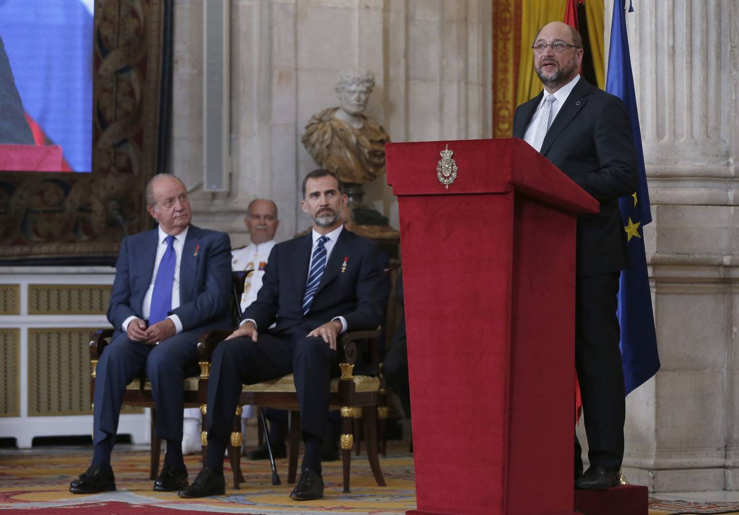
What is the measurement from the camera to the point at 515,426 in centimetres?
564

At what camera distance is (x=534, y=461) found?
228 inches

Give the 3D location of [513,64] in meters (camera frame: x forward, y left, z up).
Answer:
(16.75, -1.04, 1.39)

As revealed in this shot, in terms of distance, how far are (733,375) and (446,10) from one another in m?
6.94

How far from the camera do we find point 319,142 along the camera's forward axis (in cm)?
1464

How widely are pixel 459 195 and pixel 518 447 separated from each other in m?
0.63

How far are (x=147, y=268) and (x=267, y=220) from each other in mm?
3034

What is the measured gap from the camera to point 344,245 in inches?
410

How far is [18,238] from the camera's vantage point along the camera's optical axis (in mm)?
14789

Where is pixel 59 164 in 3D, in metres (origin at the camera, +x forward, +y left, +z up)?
(15.02, 2.01, 0.60)

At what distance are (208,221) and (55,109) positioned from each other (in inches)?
48.8

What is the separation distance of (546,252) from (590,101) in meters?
1.27

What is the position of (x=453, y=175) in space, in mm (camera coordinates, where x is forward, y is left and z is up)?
(5543, -200, 196)

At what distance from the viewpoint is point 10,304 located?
1476 centimetres

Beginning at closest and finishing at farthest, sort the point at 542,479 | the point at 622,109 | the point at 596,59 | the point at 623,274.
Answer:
the point at 542,479, the point at 622,109, the point at 623,274, the point at 596,59

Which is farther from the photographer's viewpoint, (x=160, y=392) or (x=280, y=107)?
(x=280, y=107)

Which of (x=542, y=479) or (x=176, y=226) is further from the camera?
(x=176, y=226)

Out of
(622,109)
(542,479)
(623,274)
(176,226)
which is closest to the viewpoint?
(542,479)

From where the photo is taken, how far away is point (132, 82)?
15.2 meters

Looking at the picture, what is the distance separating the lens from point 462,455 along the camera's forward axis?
557 centimetres

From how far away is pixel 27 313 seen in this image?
14.8m

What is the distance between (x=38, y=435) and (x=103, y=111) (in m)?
2.16

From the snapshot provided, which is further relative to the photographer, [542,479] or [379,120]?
[379,120]
